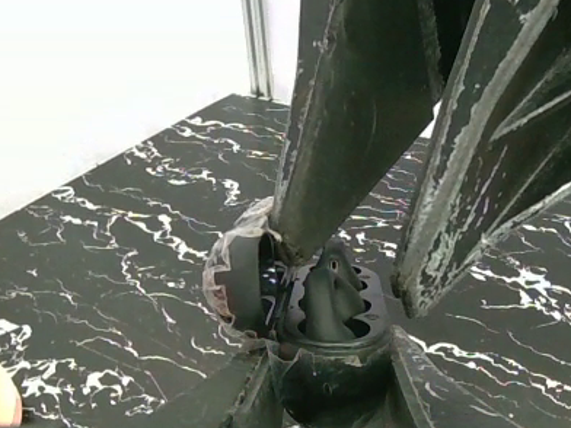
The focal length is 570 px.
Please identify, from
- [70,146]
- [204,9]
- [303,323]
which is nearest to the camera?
[303,323]

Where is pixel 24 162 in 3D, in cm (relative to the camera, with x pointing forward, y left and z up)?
(76.4, 33.1, 6.4)

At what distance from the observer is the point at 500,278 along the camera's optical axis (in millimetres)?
580

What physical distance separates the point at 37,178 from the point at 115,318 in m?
0.30

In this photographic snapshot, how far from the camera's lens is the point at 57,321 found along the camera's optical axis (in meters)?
0.58

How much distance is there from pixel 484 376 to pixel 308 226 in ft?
1.34

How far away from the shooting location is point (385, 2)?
0.439ft

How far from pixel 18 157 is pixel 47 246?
0.448 ft

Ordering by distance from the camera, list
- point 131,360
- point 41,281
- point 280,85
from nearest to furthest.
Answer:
point 131,360
point 41,281
point 280,85

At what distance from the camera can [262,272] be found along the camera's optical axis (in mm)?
111

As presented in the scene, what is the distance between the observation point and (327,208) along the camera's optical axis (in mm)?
135

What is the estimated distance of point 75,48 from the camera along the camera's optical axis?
0.78 metres

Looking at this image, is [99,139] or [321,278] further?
[99,139]

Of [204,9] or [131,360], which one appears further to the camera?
[204,9]

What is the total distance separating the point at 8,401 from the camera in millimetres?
468

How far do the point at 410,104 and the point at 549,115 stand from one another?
39 millimetres

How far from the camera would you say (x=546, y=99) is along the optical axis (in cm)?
11.5

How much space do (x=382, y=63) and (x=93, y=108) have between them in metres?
0.76

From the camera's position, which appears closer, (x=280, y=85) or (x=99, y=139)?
(x=99, y=139)

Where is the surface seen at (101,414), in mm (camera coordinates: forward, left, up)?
(481, 155, -170)

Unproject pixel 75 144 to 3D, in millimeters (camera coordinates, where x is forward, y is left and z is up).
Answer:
(819, 287, 93)

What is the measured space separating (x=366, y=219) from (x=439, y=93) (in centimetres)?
52.9

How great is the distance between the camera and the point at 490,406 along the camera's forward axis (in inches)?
17.59
